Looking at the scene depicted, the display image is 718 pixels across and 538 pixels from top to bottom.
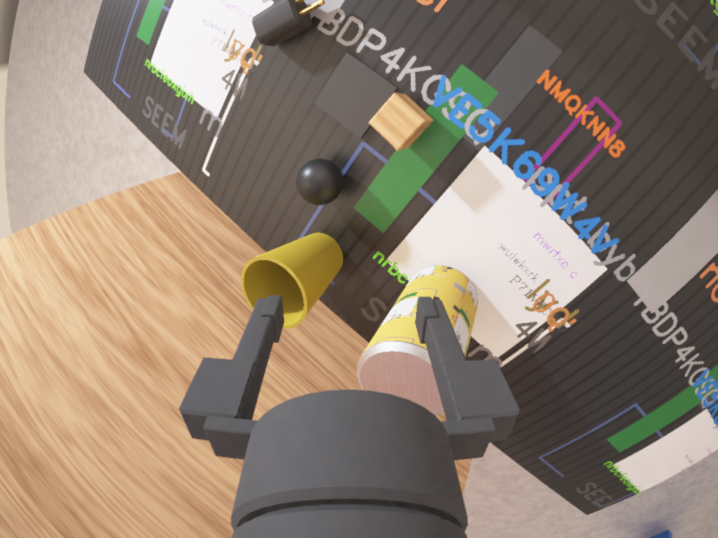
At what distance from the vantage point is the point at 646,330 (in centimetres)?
24.6

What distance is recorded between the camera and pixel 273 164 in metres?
0.33

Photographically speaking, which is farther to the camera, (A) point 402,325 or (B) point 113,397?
(B) point 113,397

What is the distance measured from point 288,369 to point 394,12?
615 millimetres

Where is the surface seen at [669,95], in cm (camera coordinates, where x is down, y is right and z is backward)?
(-12.7, 22.7, -17.1)

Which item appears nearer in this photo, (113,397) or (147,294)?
(113,397)

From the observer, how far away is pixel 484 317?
0.31 metres

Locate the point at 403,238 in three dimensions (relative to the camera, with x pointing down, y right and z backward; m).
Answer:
(-0.026, 0.038, -0.310)

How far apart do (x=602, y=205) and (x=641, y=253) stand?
0.179ft

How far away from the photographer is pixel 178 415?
1.600ft

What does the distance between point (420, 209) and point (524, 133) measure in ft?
0.35

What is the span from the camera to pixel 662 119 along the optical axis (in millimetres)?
181

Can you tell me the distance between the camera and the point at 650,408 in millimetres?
268

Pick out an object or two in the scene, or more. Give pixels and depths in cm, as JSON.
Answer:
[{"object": "charger", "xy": [282, 21], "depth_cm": 24.0}, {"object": "ball", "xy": [319, 181], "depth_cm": 27.7}, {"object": "can", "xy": [401, 346], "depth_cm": 20.6}, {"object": "cup", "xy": [305, 266], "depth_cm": 27.9}, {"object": "cube", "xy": [400, 121], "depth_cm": 23.9}, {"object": "tile", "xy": [355, 95], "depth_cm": 26.8}]

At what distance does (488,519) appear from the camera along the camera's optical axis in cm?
182.9

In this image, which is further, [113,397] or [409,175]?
[113,397]

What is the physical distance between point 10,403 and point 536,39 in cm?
74.0

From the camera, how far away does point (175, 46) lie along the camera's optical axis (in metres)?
0.32
